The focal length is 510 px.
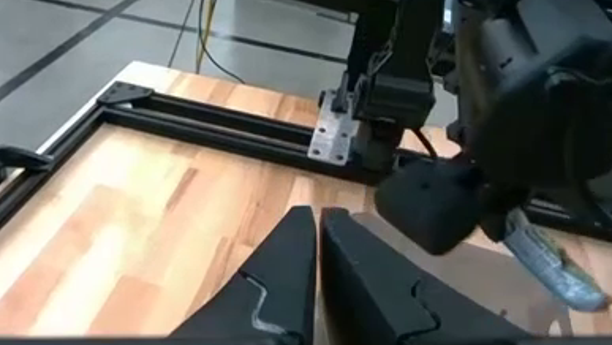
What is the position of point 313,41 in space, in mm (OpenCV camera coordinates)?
(43, -787, 3055)

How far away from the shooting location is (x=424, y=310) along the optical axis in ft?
0.215

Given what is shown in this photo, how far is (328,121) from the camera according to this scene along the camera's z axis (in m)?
0.719

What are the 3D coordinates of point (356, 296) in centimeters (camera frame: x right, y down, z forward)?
(0.7, 1.8, 7.6)

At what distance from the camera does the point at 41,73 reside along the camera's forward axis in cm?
229.1

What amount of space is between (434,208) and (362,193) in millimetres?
336

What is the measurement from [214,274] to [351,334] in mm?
446

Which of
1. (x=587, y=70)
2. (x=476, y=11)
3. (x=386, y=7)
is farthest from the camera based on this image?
(x=386, y=7)

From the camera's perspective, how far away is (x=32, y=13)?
276.1cm

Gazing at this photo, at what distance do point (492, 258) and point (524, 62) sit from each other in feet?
1.158

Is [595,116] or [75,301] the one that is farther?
[75,301]

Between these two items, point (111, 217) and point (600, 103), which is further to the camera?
point (111, 217)

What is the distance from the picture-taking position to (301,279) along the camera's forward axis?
0.239 feet

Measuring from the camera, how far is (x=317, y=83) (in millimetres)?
2655

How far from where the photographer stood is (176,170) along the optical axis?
622mm

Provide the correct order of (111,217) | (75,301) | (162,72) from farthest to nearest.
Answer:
(162,72)
(111,217)
(75,301)

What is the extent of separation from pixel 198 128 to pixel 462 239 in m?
0.442

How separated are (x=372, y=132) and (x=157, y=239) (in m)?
0.289

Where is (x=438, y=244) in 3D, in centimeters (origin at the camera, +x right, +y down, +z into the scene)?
(7.7, 4.2, 30.8)

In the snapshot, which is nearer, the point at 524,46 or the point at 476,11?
the point at 524,46

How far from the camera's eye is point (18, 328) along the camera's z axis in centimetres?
42.6

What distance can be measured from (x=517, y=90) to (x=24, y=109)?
88.34 inches

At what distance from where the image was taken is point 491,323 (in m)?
0.064
